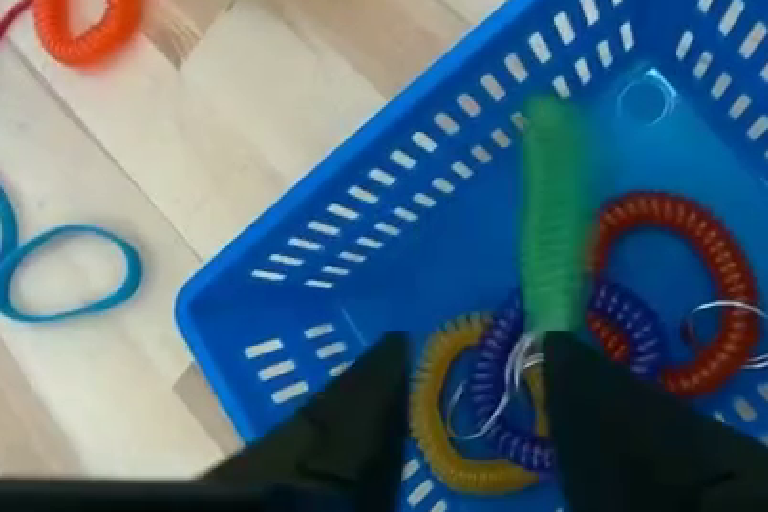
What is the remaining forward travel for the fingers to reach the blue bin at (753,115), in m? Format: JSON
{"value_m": 0.057}
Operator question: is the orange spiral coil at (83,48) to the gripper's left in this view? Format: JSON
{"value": true}
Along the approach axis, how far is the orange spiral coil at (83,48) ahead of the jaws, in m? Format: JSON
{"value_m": 0.154}
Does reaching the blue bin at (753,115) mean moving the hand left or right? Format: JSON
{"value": "right"}
